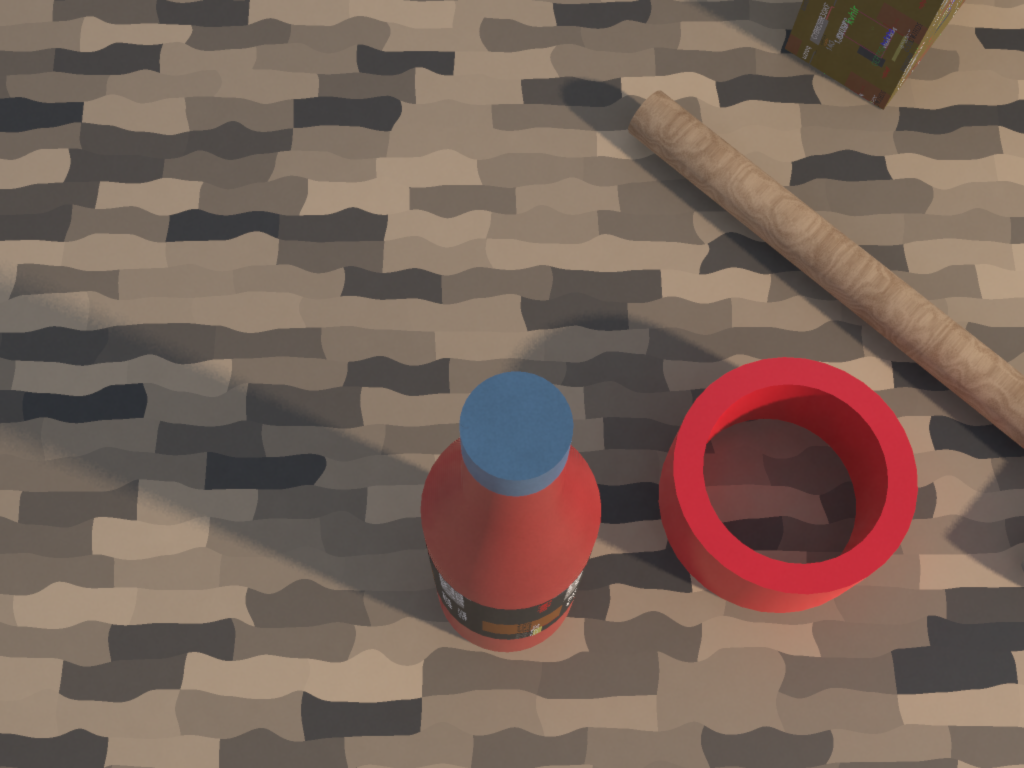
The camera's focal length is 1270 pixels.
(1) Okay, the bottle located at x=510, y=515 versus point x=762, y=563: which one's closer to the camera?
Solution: bottle located at x=510, y=515
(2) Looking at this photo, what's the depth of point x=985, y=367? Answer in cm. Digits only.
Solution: 56.1
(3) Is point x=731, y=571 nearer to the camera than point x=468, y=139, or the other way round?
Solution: point x=731, y=571
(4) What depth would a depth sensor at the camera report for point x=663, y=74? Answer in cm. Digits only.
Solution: 63.6
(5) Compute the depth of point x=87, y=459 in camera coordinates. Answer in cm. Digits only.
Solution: 56.7
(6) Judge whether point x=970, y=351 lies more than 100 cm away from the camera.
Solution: No
